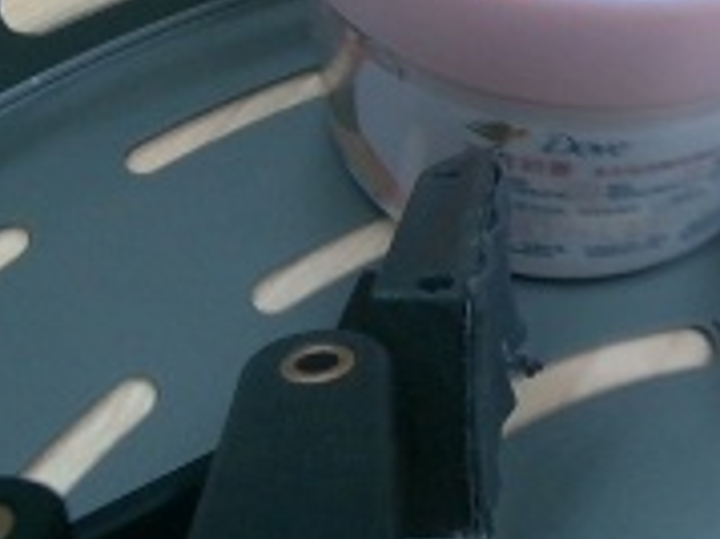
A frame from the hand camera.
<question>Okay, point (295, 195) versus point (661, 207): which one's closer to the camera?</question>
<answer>Point (661, 207)</answer>
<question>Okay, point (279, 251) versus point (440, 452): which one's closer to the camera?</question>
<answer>Point (440, 452)</answer>
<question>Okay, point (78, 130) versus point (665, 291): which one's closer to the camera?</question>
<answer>Point (665, 291)</answer>
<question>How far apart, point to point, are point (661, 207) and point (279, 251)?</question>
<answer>7.0 centimeters</answer>
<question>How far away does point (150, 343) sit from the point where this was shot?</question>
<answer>16.0 centimeters</answer>
